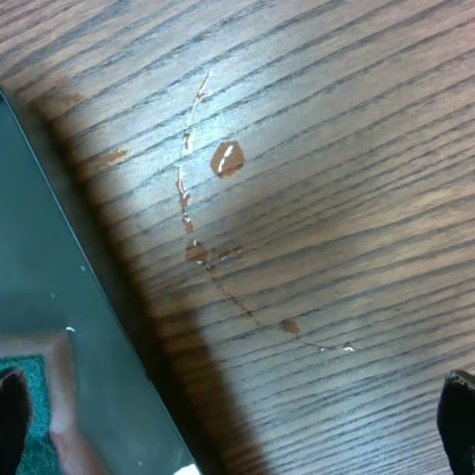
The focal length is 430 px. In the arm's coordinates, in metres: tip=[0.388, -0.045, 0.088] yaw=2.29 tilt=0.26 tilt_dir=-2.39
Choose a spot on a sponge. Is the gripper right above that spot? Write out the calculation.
Sponge: at (58, 454)
Going straight down, the gripper lands at: (235, 279)
Offset right in the image ≈ -0.080 m
Offset up in the image ≈ -0.079 m
Image right, in the arm's axes = (cos(yaw), sin(yaw)) = (cos(2.29), sin(2.29)) = (-0.659, 0.752)
Image up, in the arm's axes = (-sin(yaw), cos(yaw)) = (-0.752, -0.659)
Move = offset right × image right + offset up × image up = -0.080 × (-0.659, 0.752) + (-0.079) × (-0.752, -0.659) = (0.112, -0.008) m
Goal = tip + move = (0.388, -0.045) + (0.112, -0.008) = (0.500, -0.053) m
Distance to move = √(0.112² + (-0.008)²) = 0.112 m
Lined up (within 0.02 m)? 0.112 ≥ 0.02, so no
